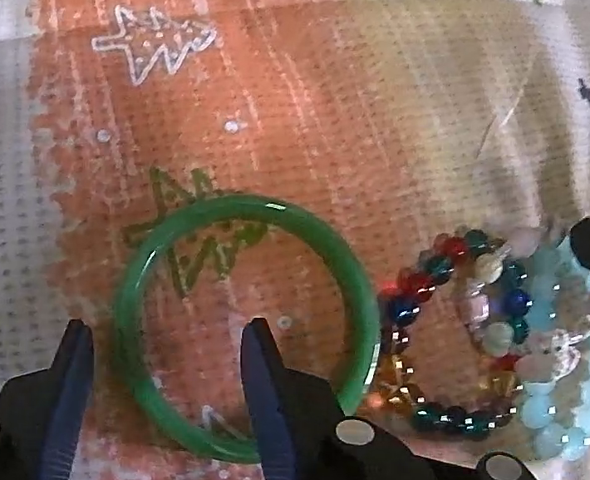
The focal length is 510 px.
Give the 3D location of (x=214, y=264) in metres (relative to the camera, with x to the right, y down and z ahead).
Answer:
(-0.022, 0.007, 0.139)

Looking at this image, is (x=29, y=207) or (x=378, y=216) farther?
(x=378, y=216)

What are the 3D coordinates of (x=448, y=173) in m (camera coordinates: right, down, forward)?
(0.054, -0.022, 0.170)

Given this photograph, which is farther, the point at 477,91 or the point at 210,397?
the point at 477,91

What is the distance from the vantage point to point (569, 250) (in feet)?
0.571

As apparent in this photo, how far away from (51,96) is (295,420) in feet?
0.393

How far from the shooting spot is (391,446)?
78 mm

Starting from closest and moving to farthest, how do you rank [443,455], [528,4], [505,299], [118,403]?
1. [118,403]
2. [443,455]
3. [505,299]
4. [528,4]

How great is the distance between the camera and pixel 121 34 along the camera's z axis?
155 millimetres

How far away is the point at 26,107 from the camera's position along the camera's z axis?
136mm

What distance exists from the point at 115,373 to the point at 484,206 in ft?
0.427

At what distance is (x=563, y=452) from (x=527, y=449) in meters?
0.018

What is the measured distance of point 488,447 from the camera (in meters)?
0.143

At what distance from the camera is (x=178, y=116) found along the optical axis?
0.493ft

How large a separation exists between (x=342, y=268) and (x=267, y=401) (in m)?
0.062

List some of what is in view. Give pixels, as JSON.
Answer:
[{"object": "green bangle", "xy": [241, 329]}]

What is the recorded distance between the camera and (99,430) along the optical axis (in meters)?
0.114

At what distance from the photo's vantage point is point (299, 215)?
149 millimetres
